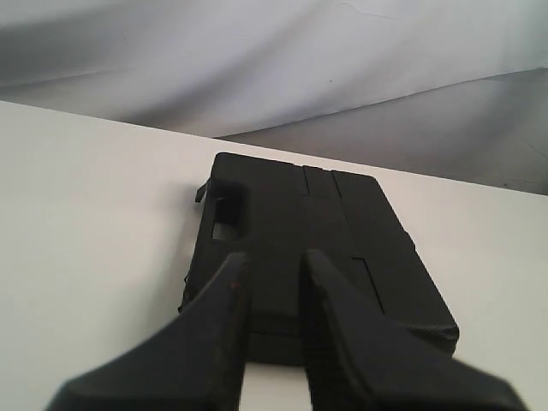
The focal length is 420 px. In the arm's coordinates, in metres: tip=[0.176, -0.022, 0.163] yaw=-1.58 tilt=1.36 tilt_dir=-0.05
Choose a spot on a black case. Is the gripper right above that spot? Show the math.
Black case: at (271, 210)
Where the gripper would land: below the image
Error right in the image ≈ 0.028 m
Error up in the image ≈ 0.252 m
Image right, in the arm's axes = (cos(yaw), sin(yaw)) = (cos(-1.58), sin(-1.58)) = (-0.009, -1.000)
Image up, in the arm's axes = (-sin(yaw), cos(yaw)) = (1.000, -0.009)
Move = error right * image right + error up * image up = 0.028 * (-0.009, -1.000) + 0.252 * (1.000, -0.009) = (0.252, -0.030) m
New position = tip + move = (0.176, -0.022) + (0.252, -0.030) = (0.428, -0.052) m
Length of the move = sqrt(0.252^2 + (-0.030)^2) = 0.254 m
Lined up (within 0.02 m)? 0.254 >= 0.02, so no
